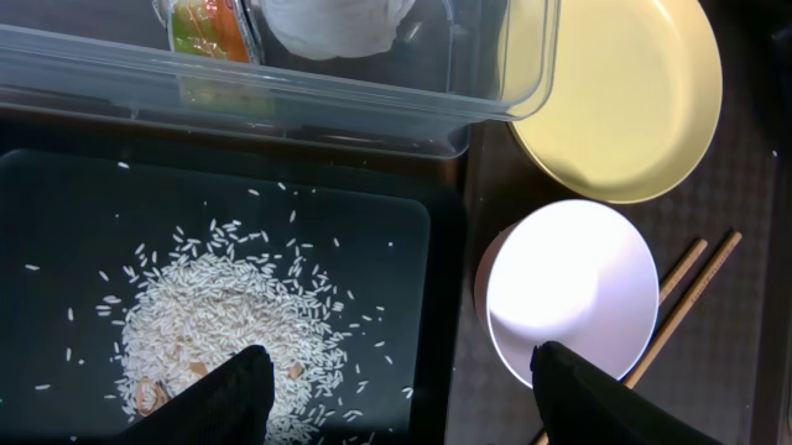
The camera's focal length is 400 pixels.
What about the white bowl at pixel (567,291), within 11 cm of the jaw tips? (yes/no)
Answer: no
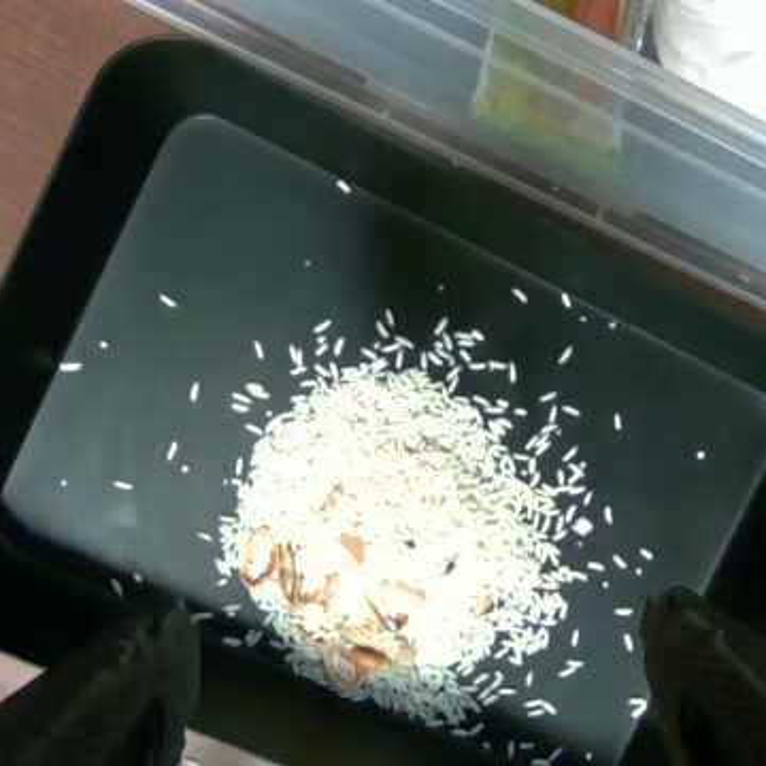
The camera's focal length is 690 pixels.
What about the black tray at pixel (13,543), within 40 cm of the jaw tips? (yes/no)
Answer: yes
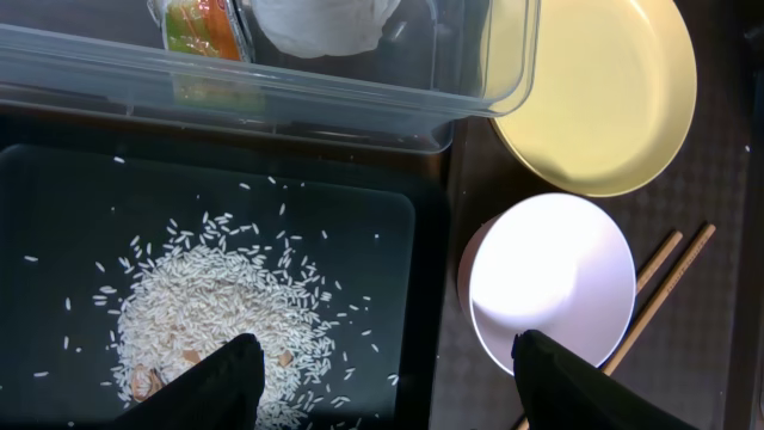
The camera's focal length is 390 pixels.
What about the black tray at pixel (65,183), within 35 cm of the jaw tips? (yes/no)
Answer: yes
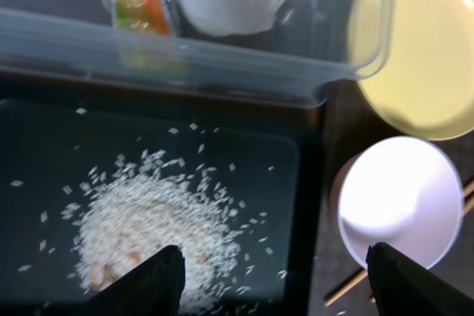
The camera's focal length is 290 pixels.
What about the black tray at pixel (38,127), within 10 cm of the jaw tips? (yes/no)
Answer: no
